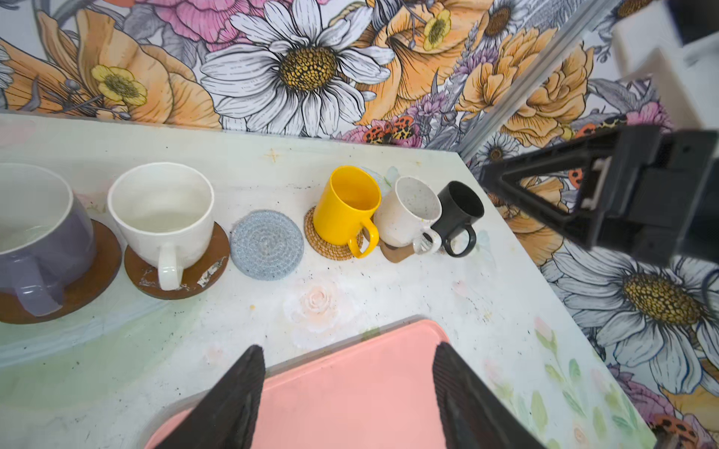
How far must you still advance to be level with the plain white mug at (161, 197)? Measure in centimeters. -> Still 20.1 centimeters.
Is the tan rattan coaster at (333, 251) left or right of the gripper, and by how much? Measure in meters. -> That's 0.023 meters to the left.
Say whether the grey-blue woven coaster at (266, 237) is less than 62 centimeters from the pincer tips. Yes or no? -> Yes
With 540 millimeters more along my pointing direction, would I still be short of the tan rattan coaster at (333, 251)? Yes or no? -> No
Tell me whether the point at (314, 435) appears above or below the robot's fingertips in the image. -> In the image, the point at (314, 435) is below the robot's fingertips.
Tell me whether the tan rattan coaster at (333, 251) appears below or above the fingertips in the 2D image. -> The tan rattan coaster at (333, 251) appears above the fingertips in the 2D image.
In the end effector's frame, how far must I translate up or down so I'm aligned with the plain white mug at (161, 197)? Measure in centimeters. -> The up/down move of the end effector in its own frame that lines it up with the plain white mug at (161, 197) is 2.0 centimeters down.
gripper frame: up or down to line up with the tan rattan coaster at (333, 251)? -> For pointing at the tan rattan coaster at (333, 251), the required vertical shift in the gripper's own frame is down.
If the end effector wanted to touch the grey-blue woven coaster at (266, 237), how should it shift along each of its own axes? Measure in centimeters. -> Go 12.1 centimeters to the left, 10.7 centimeters down and 26.2 centimeters forward.
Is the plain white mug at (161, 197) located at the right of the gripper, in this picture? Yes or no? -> No
